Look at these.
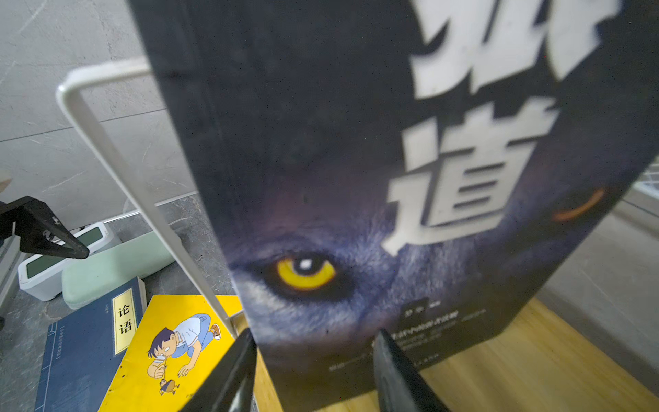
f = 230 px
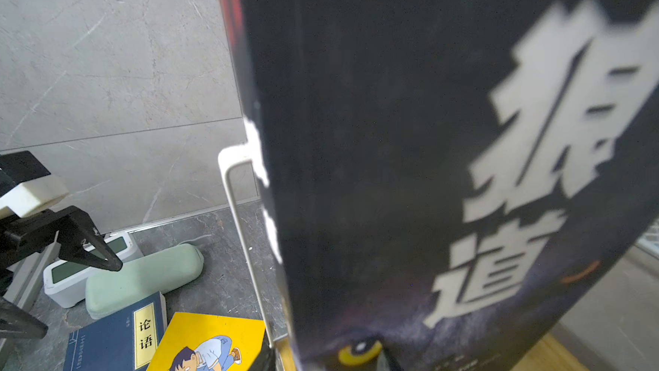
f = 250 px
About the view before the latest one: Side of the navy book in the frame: left.
